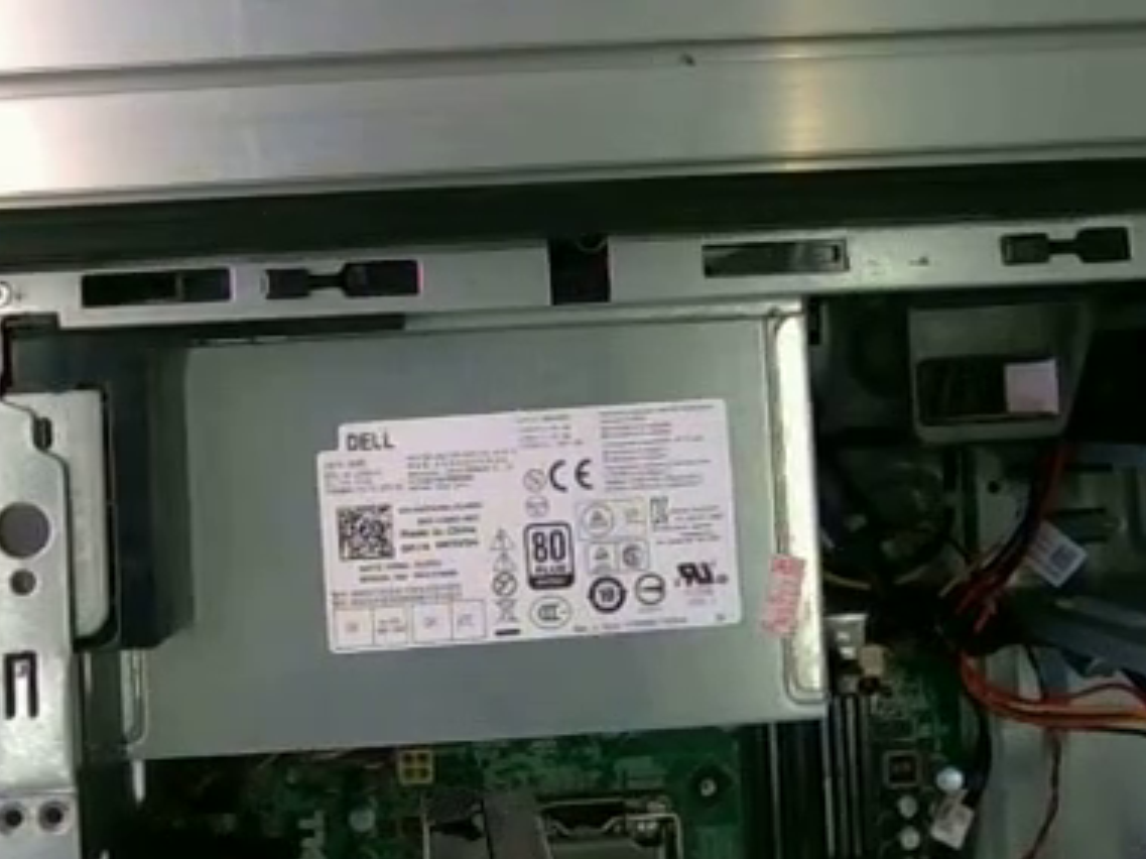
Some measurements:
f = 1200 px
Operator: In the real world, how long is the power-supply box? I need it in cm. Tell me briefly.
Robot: The longest visible dimension of the power-supply box is 10.9 cm.
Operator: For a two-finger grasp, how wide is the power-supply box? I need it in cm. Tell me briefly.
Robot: A grasp on the power-supply box requires a jaw opening of about 7.4 cm.
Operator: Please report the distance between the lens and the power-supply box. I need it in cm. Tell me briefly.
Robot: From where the picture was taken, the power-supply box is about 22.2 cm away.
